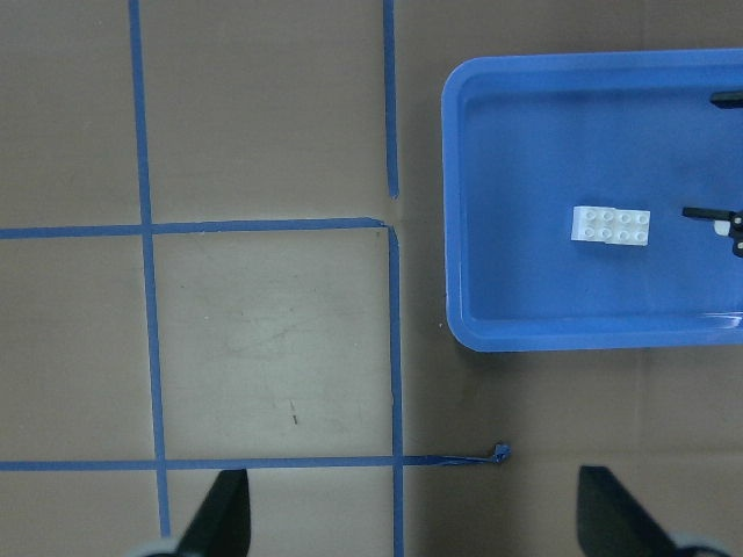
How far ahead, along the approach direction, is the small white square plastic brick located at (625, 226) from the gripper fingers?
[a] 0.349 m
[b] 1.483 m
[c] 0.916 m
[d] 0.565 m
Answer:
a
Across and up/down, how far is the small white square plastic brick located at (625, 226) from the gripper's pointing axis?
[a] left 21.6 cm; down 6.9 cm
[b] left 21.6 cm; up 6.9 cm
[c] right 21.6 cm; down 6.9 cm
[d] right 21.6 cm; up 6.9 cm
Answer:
d
